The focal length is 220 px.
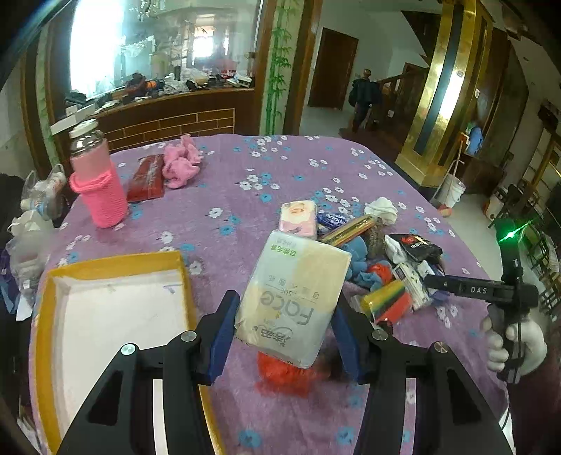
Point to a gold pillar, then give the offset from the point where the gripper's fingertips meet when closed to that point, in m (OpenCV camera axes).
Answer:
(438, 91), offset (1.519, -1.489, 1.208)

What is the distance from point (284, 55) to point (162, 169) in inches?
35.78

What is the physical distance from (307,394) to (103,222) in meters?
0.370

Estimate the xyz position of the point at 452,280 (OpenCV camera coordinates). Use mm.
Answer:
(215, 52, 213)

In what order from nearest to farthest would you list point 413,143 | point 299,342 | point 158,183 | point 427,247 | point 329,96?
point 299,342 < point 427,247 < point 158,183 < point 413,143 < point 329,96

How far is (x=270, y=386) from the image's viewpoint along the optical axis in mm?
175

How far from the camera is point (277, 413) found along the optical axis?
15.6 centimetres

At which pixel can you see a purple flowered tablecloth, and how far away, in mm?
(245, 196), 365 mm

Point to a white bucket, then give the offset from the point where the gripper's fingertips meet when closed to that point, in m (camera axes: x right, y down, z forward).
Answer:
(451, 189), offset (1.773, -0.569, 1.635)

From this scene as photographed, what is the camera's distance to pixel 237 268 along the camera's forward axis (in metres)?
0.264

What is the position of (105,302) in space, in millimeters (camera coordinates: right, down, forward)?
(-215, 76, 190)

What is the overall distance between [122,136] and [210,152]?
750mm

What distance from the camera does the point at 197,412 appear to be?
1.69 inches

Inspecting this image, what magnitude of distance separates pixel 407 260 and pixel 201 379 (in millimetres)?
287

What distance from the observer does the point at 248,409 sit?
155 millimetres

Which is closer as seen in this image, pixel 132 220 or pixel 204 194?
pixel 132 220

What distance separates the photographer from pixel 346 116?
12.622 feet

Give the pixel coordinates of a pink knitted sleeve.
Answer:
(96, 186)

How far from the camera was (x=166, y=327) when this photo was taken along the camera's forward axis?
19.3cm

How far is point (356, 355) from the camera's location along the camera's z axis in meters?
0.070

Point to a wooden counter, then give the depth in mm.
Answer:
(168, 112), 778 mm

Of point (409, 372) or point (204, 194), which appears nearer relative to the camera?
point (409, 372)
